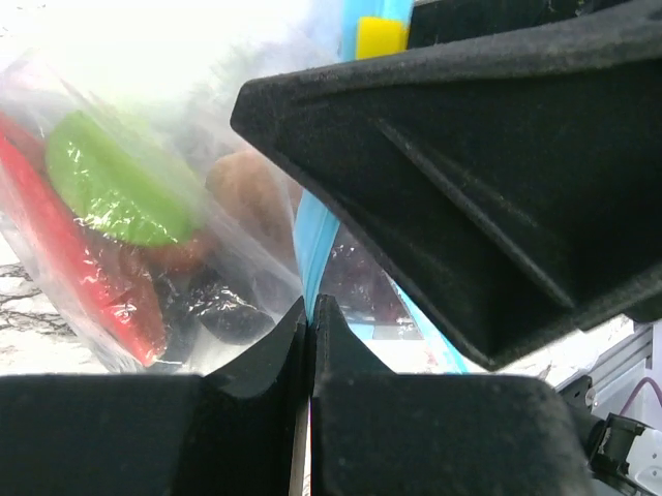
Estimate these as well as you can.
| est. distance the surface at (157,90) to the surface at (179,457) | 29.9 centimetres. |
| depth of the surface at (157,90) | 27.7 centimetres. |
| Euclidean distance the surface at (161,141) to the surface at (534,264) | 27.4 centimetres. |
